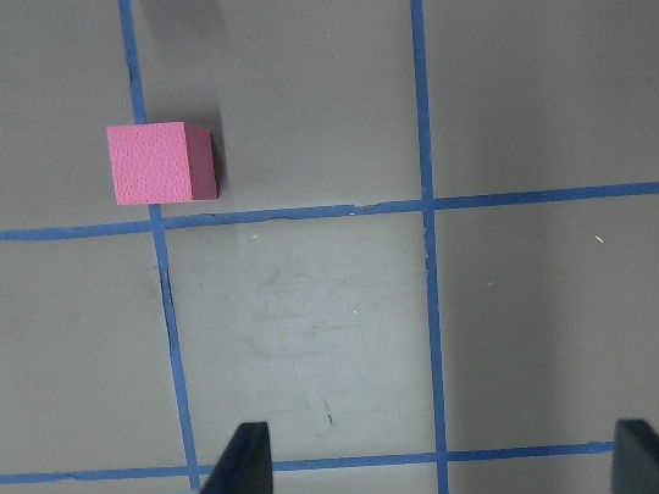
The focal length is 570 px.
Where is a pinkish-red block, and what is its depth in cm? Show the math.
Position in the image: (160, 162)
Opposite edges: (111, 167), (215, 159)
Apparent size = √((215 − 111)² + (167 − 159)²) = 104 px
Real size ≈ 8.1 cm
Depth = focal length × real size ÷ apparent size = 570 × 8.1 ÷ 104 = 44.4 cm
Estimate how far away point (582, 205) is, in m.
0.494
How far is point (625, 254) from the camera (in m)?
0.501
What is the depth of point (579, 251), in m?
0.502
